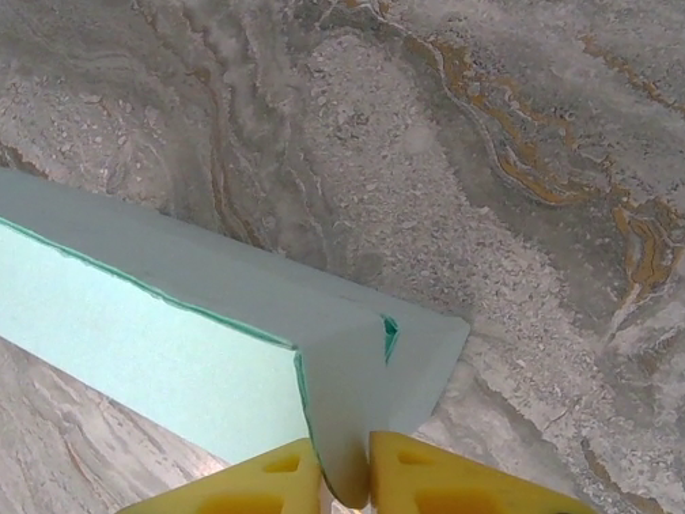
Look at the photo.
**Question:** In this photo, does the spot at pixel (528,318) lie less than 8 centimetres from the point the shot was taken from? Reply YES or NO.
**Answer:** NO

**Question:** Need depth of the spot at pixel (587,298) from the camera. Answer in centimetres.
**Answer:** 18.7 centimetres

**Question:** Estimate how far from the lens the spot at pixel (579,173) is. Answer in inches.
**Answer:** 7.5 inches

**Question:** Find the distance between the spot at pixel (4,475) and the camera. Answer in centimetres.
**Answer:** 27.8 centimetres

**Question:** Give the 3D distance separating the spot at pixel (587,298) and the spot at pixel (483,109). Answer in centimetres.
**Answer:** 8.1 centimetres

